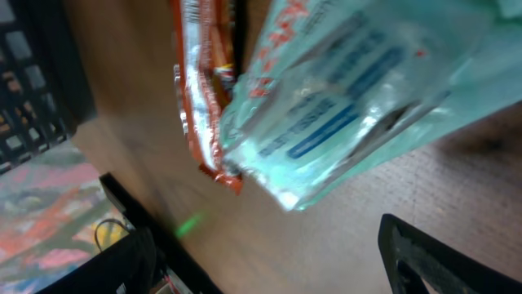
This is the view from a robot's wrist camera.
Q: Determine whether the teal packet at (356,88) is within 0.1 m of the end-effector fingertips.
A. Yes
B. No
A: A. Yes
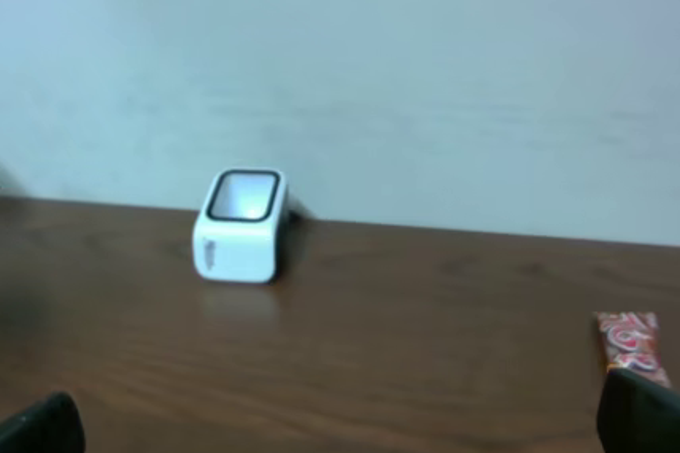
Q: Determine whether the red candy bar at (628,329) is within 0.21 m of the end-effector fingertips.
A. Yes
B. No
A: B. No
